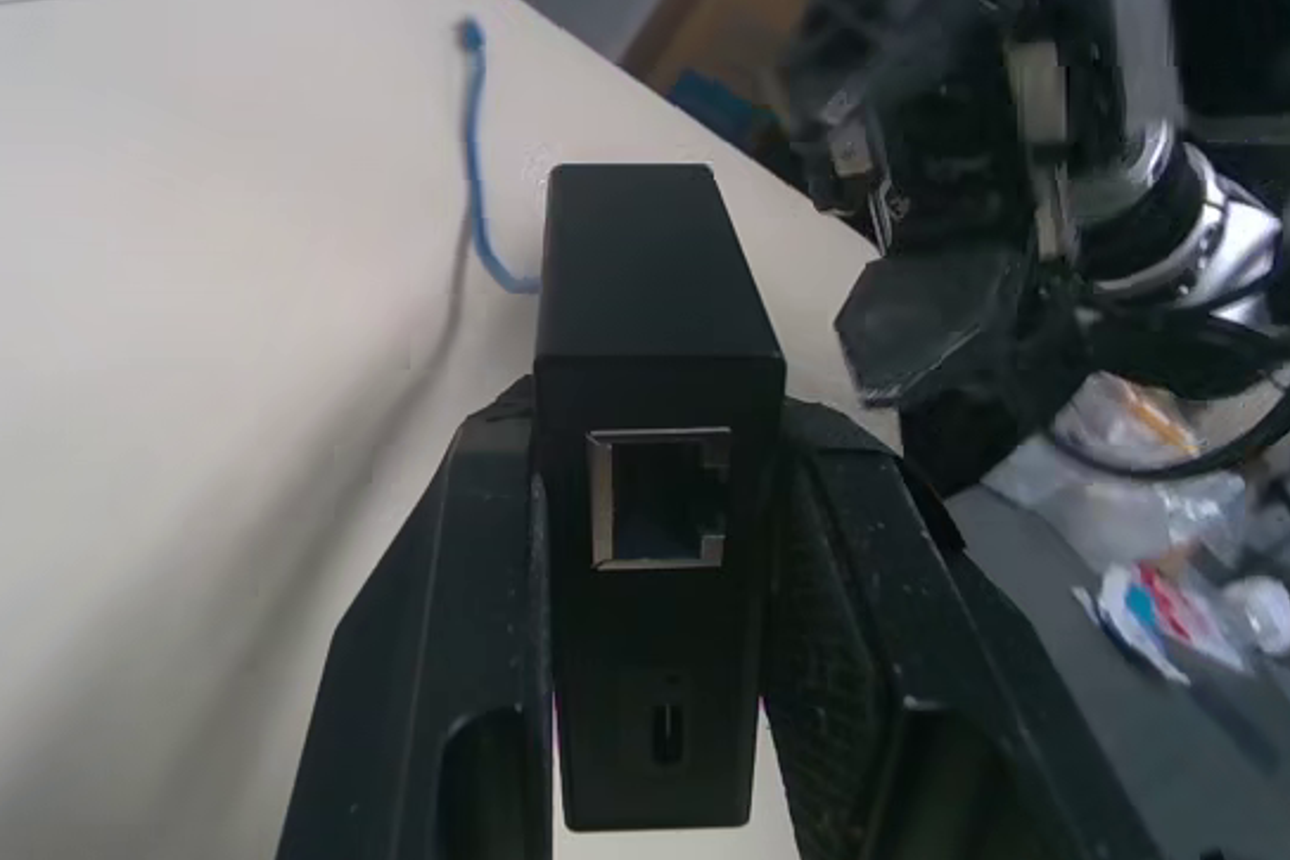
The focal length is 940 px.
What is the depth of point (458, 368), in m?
0.298
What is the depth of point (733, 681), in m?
0.082
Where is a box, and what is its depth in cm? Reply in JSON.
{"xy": [658, 477], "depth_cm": 7.6}
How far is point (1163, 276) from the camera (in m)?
0.267
